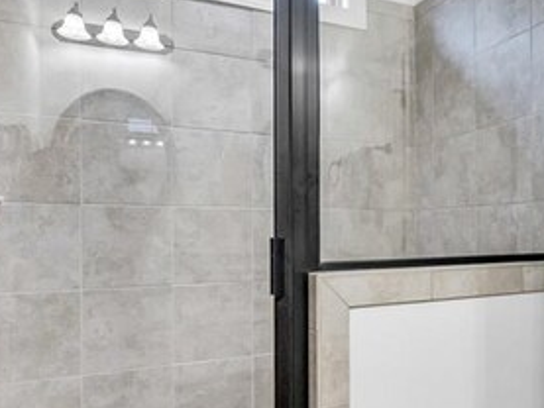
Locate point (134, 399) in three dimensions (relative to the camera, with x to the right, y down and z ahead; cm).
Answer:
(-51, 76, 218)

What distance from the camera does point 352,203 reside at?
142 centimetres

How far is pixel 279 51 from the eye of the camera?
127 centimetres

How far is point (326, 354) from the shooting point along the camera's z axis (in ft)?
3.76

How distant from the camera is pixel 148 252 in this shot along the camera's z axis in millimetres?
2222

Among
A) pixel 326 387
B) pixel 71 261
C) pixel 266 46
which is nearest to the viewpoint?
pixel 326 387

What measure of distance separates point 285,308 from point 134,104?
1296mm

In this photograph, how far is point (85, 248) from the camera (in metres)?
2.15

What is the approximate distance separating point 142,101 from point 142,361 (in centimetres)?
101

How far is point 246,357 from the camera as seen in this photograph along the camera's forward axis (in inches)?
88.8

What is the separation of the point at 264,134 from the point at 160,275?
28.5 inches

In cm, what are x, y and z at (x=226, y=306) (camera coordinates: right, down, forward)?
(-17, 43, 227)

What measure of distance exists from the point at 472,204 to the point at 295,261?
75cm

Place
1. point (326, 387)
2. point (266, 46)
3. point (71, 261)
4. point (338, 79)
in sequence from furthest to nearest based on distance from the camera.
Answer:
point (71, 261), point (266, 46), point (338, 79), point (326, 387)

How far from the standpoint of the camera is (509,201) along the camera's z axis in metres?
1.62

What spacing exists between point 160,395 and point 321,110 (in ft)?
4.73

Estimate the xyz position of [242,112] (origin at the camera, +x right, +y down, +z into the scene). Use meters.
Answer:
(-0.10, -0.36, 2.22)

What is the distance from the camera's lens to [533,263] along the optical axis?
1.37 metres

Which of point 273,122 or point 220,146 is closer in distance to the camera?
point 273,122

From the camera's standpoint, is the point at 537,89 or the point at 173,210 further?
the point at 173,210

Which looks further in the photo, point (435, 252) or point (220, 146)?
point (220, 146)

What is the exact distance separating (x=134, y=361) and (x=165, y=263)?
0.39 meters

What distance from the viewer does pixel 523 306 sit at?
1324mm
